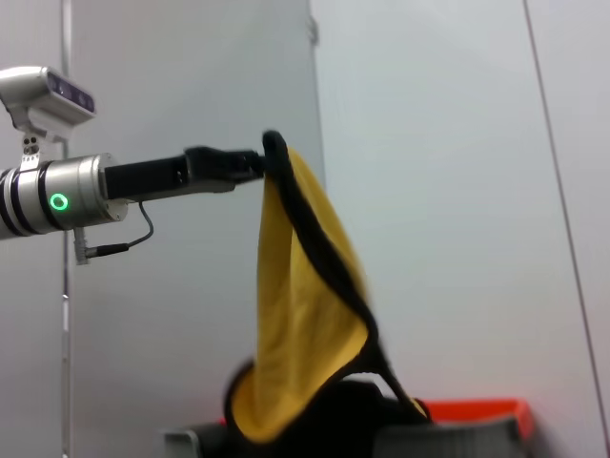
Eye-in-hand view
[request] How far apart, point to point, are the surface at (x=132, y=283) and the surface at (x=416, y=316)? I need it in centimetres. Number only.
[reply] 37.6
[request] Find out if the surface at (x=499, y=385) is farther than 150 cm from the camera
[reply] No.
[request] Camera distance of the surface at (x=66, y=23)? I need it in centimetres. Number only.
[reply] 73.1
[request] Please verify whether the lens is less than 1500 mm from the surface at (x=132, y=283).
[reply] Yes.
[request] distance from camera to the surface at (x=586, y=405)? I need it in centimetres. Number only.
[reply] 59.1
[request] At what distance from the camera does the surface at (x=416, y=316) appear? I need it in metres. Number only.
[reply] 0.775
